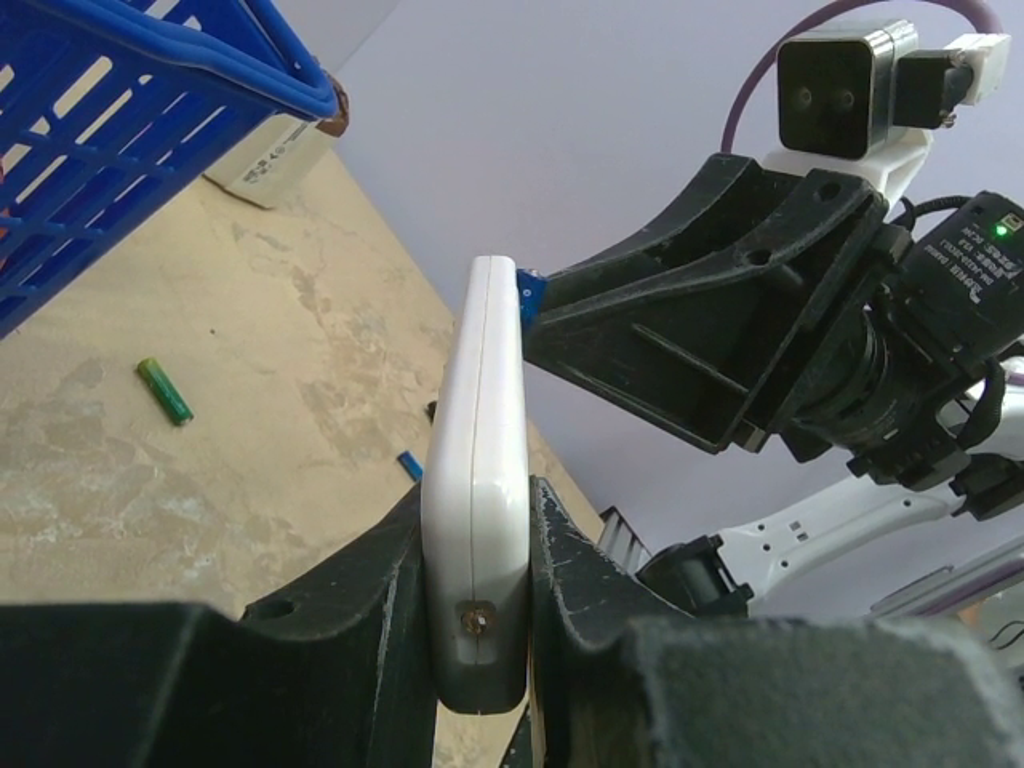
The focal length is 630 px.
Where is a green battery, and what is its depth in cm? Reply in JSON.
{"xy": [168, 399], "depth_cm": 35.6}
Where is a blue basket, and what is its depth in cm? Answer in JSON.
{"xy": [183, 84], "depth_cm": 20.1}
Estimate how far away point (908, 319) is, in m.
0.257
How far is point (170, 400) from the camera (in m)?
0.356
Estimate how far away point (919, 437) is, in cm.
29.9
